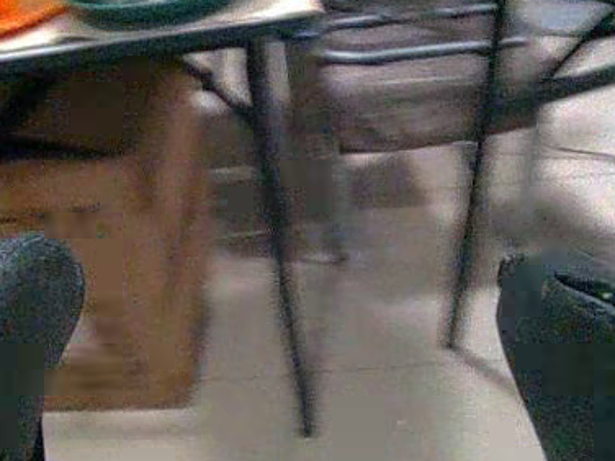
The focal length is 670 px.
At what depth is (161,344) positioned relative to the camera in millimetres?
976

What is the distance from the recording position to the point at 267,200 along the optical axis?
2.604ft

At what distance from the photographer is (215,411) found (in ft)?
3.417

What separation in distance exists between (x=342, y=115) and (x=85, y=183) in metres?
0.489

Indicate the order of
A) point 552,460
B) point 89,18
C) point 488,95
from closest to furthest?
point 552,460, point 89,18, point 488,95

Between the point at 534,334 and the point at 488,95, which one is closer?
the point at 534,334

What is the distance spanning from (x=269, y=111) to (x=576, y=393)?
0.668 metres

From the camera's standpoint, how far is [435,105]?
1145 mm

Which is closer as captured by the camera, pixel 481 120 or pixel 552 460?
pixel 552 460

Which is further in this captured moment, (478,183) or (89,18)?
(478,183)

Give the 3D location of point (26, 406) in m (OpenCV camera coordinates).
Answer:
(-0.034, 0.021, 0.078)

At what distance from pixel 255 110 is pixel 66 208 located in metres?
0.312

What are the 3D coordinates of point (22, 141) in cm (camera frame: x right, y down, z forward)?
(-37.3, -11.6, 83.4)

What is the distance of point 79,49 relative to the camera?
0.612m

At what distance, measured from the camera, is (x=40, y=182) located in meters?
0.834

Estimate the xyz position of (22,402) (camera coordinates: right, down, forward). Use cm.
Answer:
(-3.4, 2.0, 7.6)

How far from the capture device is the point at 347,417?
101.5cm

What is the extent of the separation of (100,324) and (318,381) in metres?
0.355

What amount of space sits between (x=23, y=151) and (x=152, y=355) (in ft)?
1.175

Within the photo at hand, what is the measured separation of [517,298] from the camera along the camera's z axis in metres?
0.100

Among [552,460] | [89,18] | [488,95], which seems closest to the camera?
[552,460]

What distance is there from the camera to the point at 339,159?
125.5cm

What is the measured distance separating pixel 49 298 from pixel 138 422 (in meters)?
1.017
